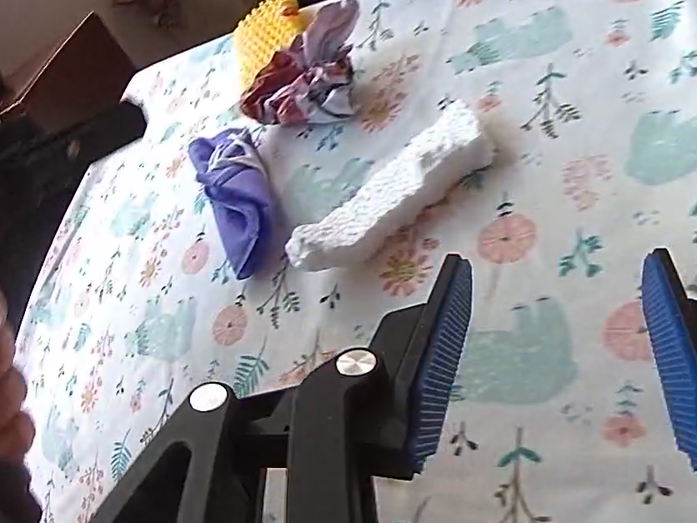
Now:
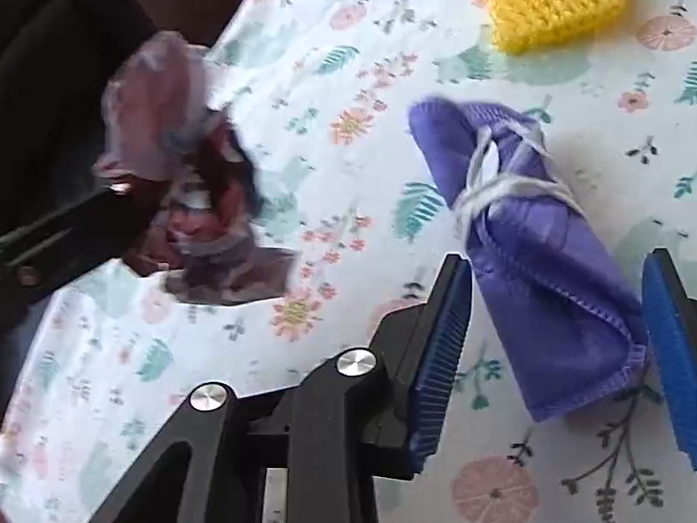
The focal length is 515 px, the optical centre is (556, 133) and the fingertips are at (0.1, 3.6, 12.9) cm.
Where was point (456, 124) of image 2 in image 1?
[207, 141]
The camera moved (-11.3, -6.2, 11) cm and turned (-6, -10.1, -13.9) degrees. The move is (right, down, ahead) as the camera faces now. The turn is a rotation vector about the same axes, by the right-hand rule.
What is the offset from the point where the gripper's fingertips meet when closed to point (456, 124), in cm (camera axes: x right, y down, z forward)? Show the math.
In image 1: (207, 141)
Lens distortion: too large to triangulate
Estimated depth: about 16.1 cm
Right of the camera = (x - centre x) * depth / focal length = (456 - 556) * 16.1 / 515 = -3.1 cm
Down from the camera = (y - centre y) * depth / focal length = (124 - 133) * 16.1 / 515 = -0.3 cm
Offset = (right, down, depth) - fingertips = (-3.1, -0.3, 16.1) - (0.1, 3.6, 12.9) = (-3.2, -3.9, 3.2) cm
Between the fingers? no
